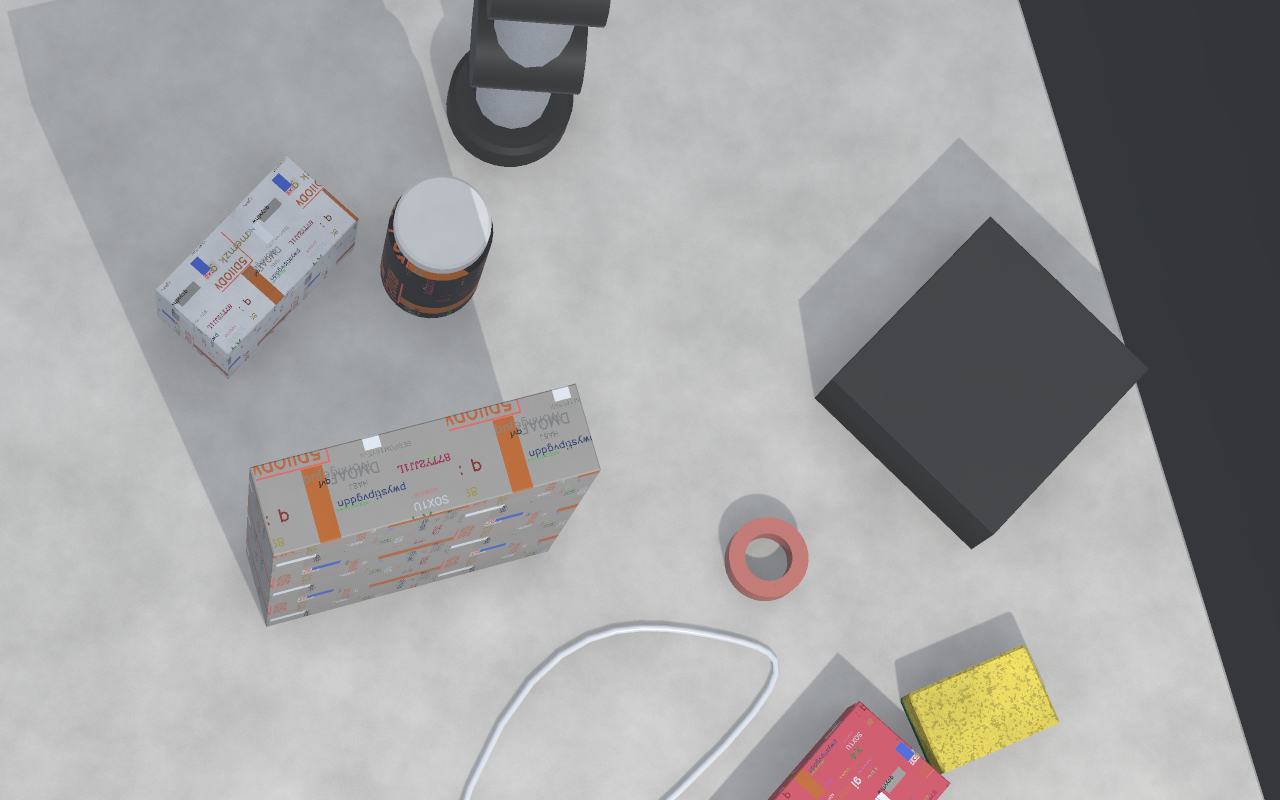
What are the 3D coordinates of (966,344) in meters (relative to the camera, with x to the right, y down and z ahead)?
(0.218, -0.037, 1.982)

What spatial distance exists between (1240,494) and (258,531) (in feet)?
2.810

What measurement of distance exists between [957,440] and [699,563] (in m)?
0.191

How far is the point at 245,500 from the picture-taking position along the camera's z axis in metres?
1.957

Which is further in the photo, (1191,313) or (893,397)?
(1191,313)

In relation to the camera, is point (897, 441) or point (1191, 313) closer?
point (897, 441)

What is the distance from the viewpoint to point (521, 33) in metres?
1.820

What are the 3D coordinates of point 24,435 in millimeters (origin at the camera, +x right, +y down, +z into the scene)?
(-403, 23, 1946)

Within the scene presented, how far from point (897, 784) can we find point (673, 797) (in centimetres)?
14.7

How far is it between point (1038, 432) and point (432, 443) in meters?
0.480

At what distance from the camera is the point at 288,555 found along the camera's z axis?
1675 mm

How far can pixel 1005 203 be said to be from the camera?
207.4 cm

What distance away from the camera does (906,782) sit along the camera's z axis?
193.6cm

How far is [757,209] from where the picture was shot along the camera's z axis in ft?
6.719

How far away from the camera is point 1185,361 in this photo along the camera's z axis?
2309mm

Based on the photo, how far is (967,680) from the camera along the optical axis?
196.7 centimetres

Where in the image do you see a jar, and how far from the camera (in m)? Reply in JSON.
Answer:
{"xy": [436, 246], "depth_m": 1.880}
